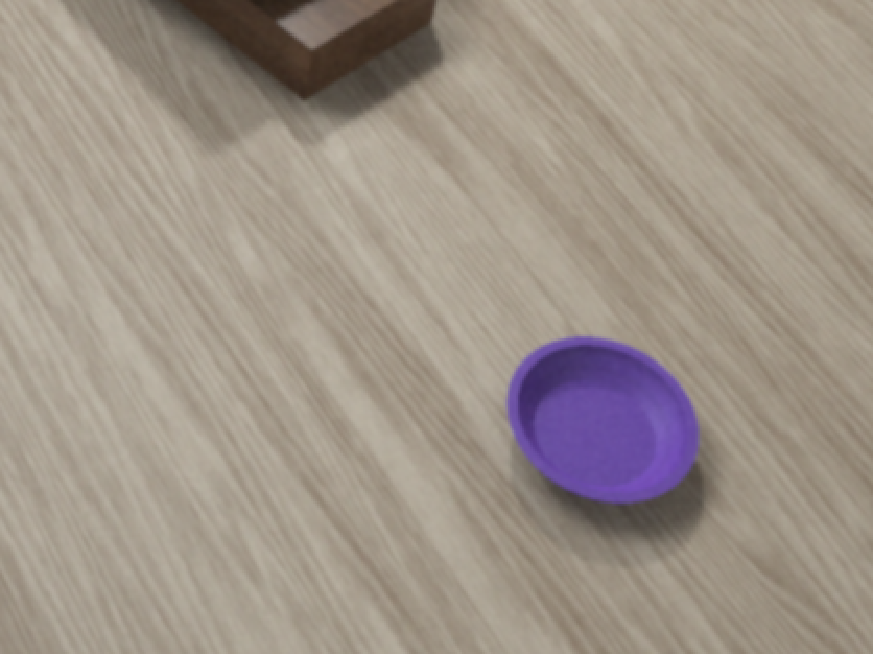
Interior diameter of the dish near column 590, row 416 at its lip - 2.0 inches
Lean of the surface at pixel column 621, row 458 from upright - 90 degrees
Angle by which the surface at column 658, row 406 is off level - 47 degrees
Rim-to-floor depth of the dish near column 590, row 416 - 0.3 inches
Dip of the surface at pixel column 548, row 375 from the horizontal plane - 48 degrees
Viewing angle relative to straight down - 39 degrees
